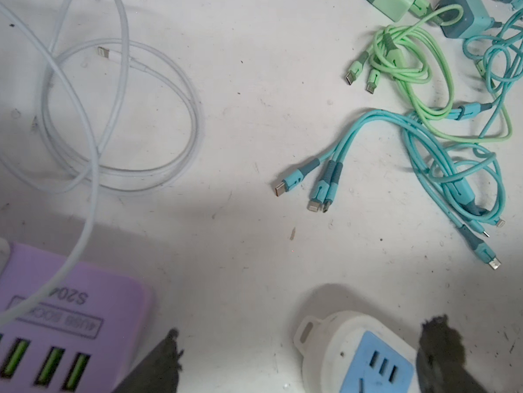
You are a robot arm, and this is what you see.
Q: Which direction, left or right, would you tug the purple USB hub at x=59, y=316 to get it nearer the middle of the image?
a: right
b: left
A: a: right
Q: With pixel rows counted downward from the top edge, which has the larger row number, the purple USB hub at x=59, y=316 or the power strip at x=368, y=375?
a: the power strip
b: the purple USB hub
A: a: the power strip
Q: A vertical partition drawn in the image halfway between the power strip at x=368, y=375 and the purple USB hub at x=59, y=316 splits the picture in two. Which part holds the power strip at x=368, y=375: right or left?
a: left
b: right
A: b: right
